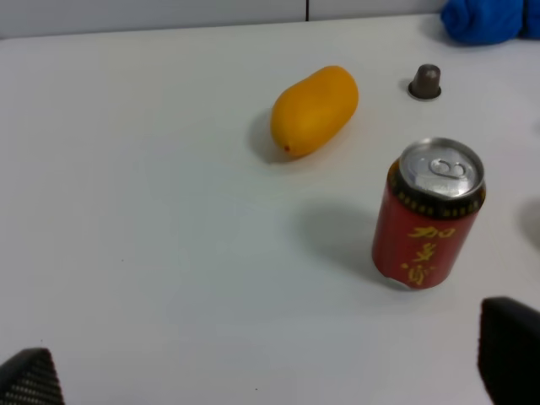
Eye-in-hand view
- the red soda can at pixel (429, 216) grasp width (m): 0.064
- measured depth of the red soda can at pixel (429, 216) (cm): 33.6
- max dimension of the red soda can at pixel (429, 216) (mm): 117
